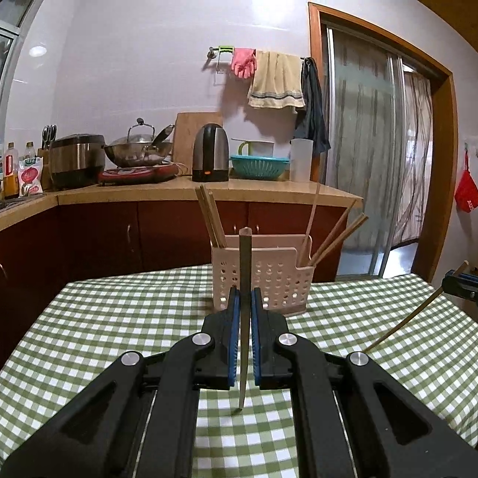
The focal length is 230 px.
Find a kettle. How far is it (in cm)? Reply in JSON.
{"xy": [209, 152], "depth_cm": 78.6}
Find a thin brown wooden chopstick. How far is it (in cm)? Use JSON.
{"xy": [244, 259], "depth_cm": 10.5}
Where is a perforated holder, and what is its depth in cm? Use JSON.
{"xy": [262, 276], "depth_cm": 37.0}
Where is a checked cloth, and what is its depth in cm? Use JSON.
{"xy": [116, 326], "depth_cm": 34.4}
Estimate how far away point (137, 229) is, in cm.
70.7
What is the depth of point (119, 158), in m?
0.79
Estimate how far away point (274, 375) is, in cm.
6.3
